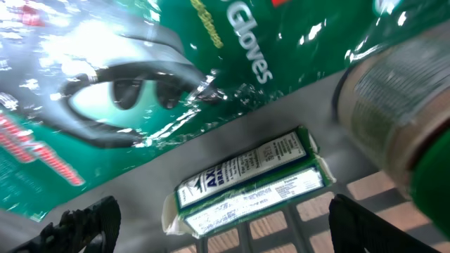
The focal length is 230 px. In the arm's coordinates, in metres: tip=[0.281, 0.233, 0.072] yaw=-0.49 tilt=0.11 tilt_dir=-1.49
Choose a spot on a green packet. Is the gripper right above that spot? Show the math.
Green packet: pixel (249, 185)
Spot straight below the gripper: (219, 139)
Gap right in the image: about 0.017 m
Gap up in the image: about -0.016 m
Image right, in the arm's axes = (cos(yaw), sin(yaw)) = (cos(-0.49), sin(-0.49)) = (0.882, -0.471)
Image up, in the arm's axes = (-sin(yaw), cos(yaw)) = (0.471, 0.882)
Move = gap right * image right + gap up * image up = 0.017 * (0.882, -0.471) + (-0.016) * (0.471, 0.882) = (0.007, -0.022) m
Goal = tip + move = (0.281, 0.233) + (0.007, -0.022) = (0.288, 0.211) m
Distance to move = sqrt(0.007^2 + (-0.022)^2) = 0.023 m
Lined up (within 0.02 m)? 0.023 >= 0.02, so no
